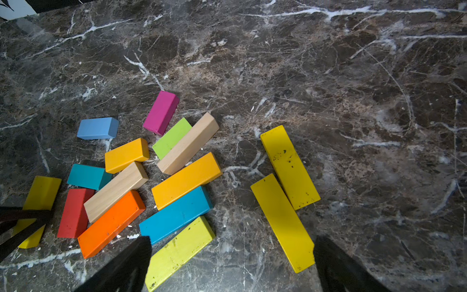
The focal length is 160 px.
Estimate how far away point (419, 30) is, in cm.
21.8
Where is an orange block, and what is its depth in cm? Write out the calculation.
Location: (127, 209)
Edge pixels: (102, 215), (118, 233)
Size in the image = √((118 - 102)² + (233 - 215)²) = 24 px
True size ≈ 3.2 cm
Distance = focal length · true size / size in the image = 160 · 3.2 / 24 = 21.3 cm
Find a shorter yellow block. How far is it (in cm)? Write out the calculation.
Location: (197, 235)
Edge pixels: (167, 243), (184, 263)
Size in the image = √((184 - 167)² + (263 - 243)²) = 26 px
True size ≈ 2.9 cm
Distance = focal length · true size / size in the image = 160 · 2.9 / 26 = 17.8 cm
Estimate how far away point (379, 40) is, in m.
0.225
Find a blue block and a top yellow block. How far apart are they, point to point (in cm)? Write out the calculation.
Blue block: at (193, 205), depth ≈ 19.9 cm
Top yellow block: at (302, 194), depth ≈ 17.9 cm
Offset across the image ≈ 12.4 cm
Depth offset = 19.9 - 17.9 = 2.0 cm
Straight-line distance = √(offset across the image² + depth offset²) = √(12.4² + 2.0²) = 12.6 cm
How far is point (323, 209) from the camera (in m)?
0.183
